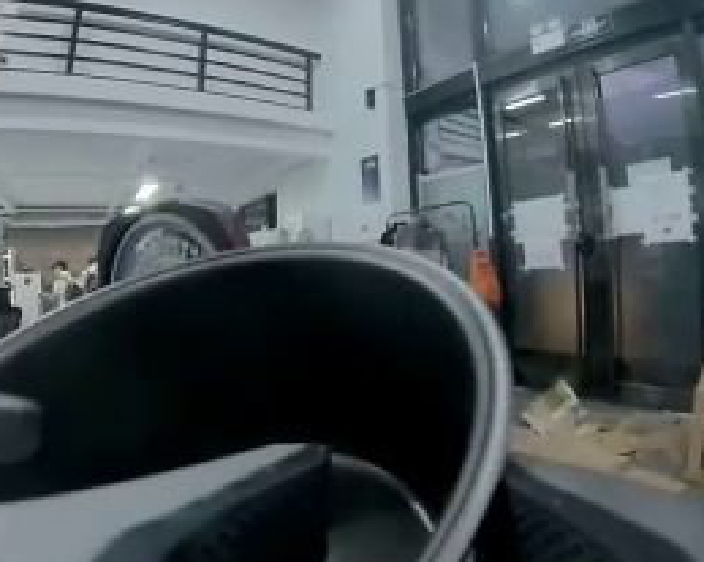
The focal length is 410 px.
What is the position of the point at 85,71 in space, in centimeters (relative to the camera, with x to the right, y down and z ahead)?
(-246.5, -183.8, 317.6)

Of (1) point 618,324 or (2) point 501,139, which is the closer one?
(1) point 618,324

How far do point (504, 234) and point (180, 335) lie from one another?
316.3cm

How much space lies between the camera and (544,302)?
2810 millimetres

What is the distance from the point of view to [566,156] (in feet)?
8.374

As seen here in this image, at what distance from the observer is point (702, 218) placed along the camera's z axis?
1.871m

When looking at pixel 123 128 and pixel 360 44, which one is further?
pixel 360 44

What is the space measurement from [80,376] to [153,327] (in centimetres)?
3.8

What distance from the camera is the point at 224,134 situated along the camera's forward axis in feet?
12.215

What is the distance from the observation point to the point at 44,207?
633.3 cm

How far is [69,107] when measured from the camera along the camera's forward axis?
9.593 feet

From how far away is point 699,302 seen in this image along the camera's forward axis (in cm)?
193.4

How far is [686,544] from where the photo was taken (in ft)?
3.501

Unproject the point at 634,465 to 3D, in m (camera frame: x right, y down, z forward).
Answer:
(1.349, 0.934, 1.646)

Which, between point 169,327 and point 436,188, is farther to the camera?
point 436,188

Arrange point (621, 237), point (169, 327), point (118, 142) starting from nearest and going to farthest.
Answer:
point (169, 327) < point (621, 237) < point (118, 142)

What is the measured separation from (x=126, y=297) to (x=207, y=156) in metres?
4.457

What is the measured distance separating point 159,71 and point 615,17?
3893 mm

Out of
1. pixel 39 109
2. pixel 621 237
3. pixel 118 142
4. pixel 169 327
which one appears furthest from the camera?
pixel 118 142

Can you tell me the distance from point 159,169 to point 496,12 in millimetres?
4001

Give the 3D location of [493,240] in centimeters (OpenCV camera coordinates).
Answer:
(110.6, -31.5, 307.7)

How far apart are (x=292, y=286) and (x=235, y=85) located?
4.471 metres

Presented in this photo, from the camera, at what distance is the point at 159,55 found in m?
3.497
